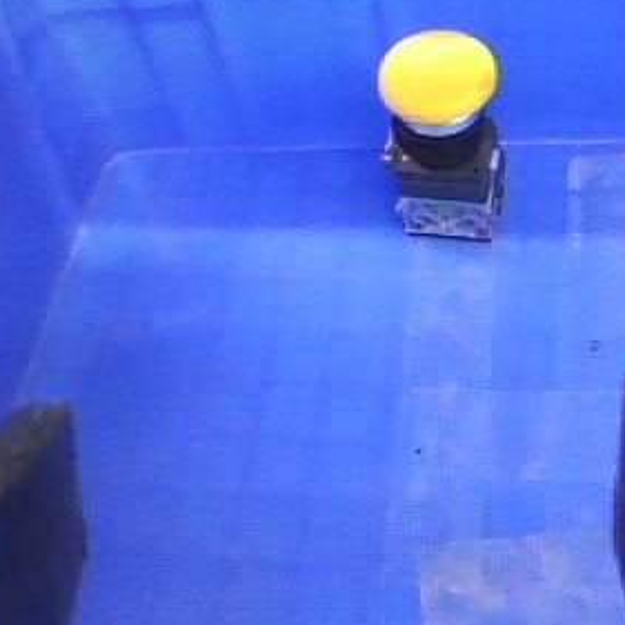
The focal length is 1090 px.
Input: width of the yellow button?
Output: 1.5 inches
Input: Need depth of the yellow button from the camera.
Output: 13.9 inches
